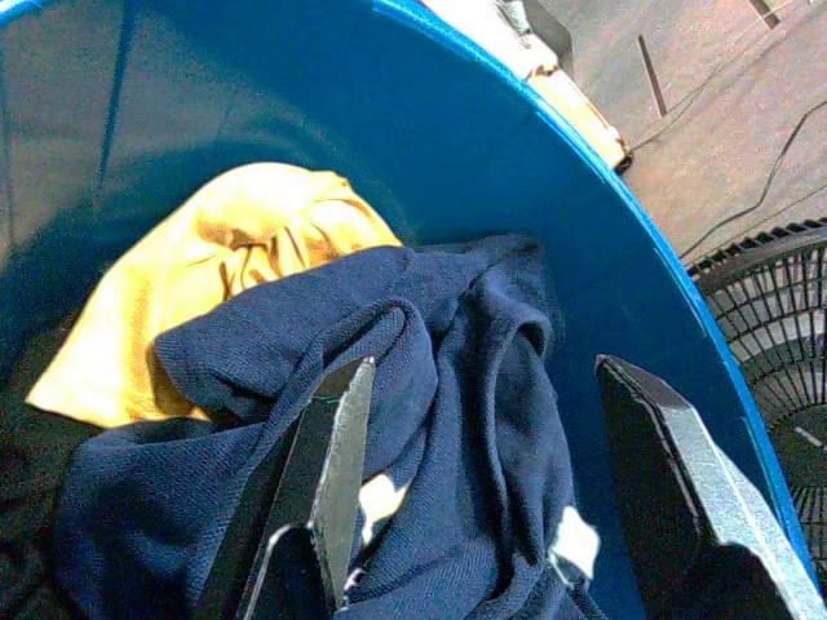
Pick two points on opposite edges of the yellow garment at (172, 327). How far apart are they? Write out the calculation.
Physical span ≈ 15.5 cm
Edge pixels: (72, 416), (342, 178)
Span in pixels = sqrt((342 - 72)^2 + (416 - 178)^2) = 360 px
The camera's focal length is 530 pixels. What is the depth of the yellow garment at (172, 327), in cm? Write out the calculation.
Distance from the camera = focal length * physical span / span in pixels = 530 * 15.5 / 360 = 22.8 cm
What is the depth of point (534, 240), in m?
0.297
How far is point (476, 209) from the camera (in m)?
0.297
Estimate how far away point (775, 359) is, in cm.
37.1
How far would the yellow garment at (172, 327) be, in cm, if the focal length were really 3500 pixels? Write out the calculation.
Distance from the camera = focal length * physical span / span in pixels = 3500 * 15.5 / 360 = 150.7 cm
